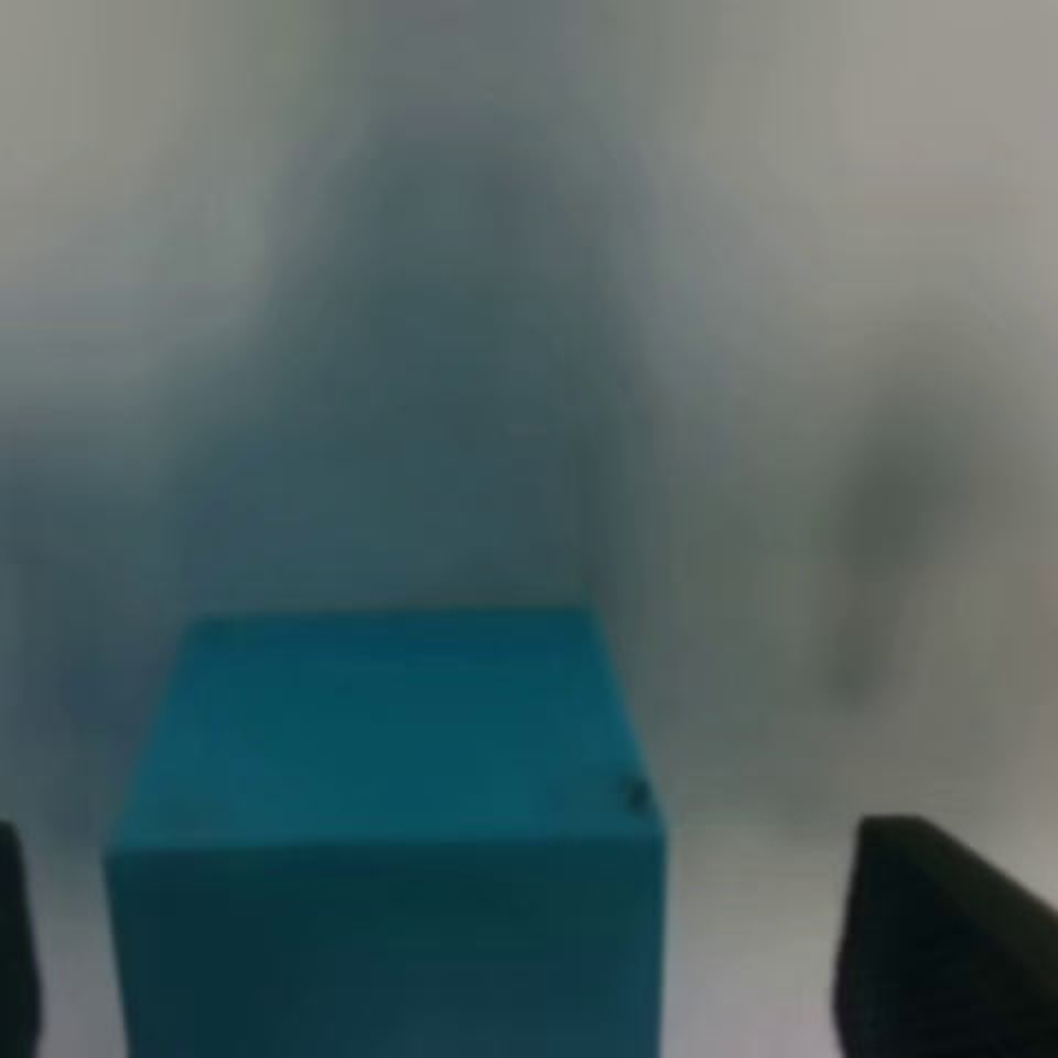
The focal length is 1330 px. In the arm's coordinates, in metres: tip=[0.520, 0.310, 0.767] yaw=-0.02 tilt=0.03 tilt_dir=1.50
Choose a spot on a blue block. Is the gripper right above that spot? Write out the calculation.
Blue block: pixel (389, 849)
Spot straight below the gripper: (454, 863)
Gap right in the picture ≈ -0.005 m
Gap up in the picture ≈ 0.015 m
Picture right, in the arm's axes = (cos(yaw), sin(yaw)) = (cos(-0.02), sin(-0.02)) = (1.000, -0.020)
Picture up, in the arm's axes = (-sin(yaw), cos(yaw)) = (0.020, 1.000)
Move = gap right × picture right + gap up × picture up = -0.005 × (1.000, -0.020) + 0.015 × (0.020, 1.000) = (-0.005, 0.015) m
Target = tip + move = (0.520, 0.310) + (-0.005, 0.015) = (0.515, 0.325) m
Distance to move = √((-0.005)² + 0.015²) = 0.016 m
Lined up (within 0.02 m)? 0.016 < 0.02, so yes
